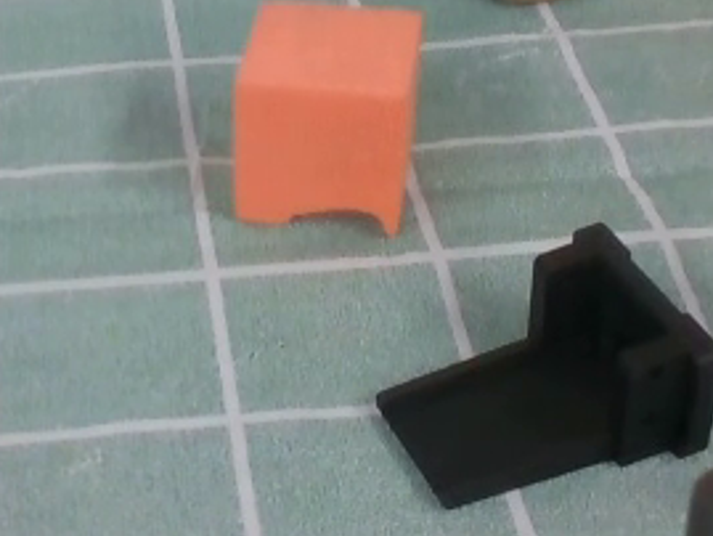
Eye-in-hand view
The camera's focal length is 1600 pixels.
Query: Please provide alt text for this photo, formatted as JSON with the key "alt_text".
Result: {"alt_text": "An orange block and a black angled object resting on a green surface marked with pale lines."}
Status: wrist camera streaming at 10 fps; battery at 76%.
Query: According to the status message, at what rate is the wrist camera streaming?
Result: 10 fps
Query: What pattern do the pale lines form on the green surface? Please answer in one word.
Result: Grid
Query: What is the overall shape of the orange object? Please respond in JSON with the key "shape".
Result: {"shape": "cube-like, with an arched notch along its bottom edge"}
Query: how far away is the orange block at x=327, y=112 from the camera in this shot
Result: about 13.0 inches
